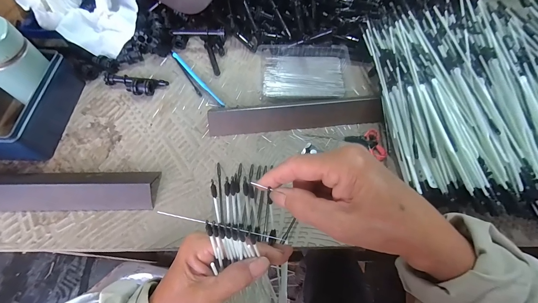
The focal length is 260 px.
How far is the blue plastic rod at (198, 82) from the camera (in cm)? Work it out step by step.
Edges: (171, 52), (223, 107)
Actual span ≈ 12.1 cm
Span in pixels = √((223 - 171)² + (107 - 52)²) = 76 px
Distance = focal length × actual span / span in pixels = 260 × 12.1 / 76 = 41.4 cm
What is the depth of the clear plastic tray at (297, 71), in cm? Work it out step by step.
Edges: (261, 62), (349, 62)
Actual span ≈ 14.1 cm
Span in pixels = 349 - 261 = 88 px
Distance = focal length × actual span / span in pixels = 260 × 14.1 / 88 = 41.7 cm
